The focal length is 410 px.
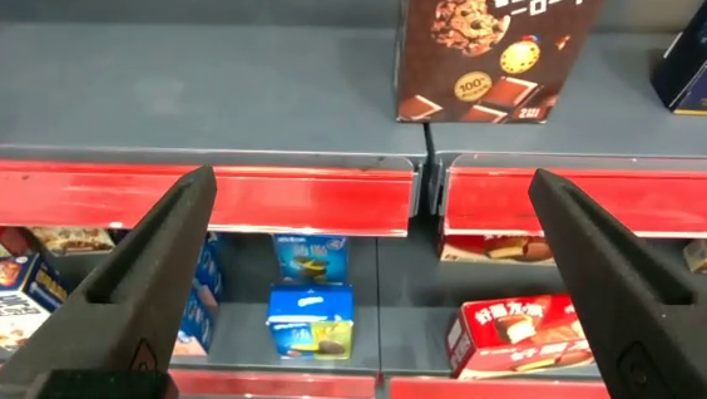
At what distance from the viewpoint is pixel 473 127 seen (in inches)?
9.67

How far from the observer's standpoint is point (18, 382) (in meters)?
0.06

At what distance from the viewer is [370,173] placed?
22.8cm

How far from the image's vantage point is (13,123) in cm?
24.7

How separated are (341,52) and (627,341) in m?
0.26

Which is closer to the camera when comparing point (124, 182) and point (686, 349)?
point (686, 349)

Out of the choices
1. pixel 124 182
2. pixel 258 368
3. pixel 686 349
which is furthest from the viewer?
pixel 258 368

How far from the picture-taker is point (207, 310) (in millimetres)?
546

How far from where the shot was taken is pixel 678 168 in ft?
0.76

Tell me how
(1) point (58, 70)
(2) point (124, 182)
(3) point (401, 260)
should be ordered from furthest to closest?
(3) point (401, 260), (1) point (58, 70), (2) point (124, 182)

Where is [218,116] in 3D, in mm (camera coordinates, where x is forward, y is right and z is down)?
(252, -84, -52)

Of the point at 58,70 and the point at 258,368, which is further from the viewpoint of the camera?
the point at 258,368

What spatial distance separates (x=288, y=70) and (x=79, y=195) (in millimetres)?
152

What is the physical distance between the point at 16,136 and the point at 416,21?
0.24 m

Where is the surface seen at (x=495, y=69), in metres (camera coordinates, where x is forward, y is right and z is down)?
(0.218, 0.076, -0.069)

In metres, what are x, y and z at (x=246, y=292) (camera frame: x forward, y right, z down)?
(0.599, -0.157, 0.137)

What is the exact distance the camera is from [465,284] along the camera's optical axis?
0.63 m

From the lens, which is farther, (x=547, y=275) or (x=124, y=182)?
(x=547, y=275)

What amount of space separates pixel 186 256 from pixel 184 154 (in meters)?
0.15

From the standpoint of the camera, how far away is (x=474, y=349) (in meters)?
0.48

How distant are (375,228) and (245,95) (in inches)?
4.75

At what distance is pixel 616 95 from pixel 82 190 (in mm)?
336

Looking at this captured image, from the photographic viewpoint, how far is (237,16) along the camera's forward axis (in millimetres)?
327
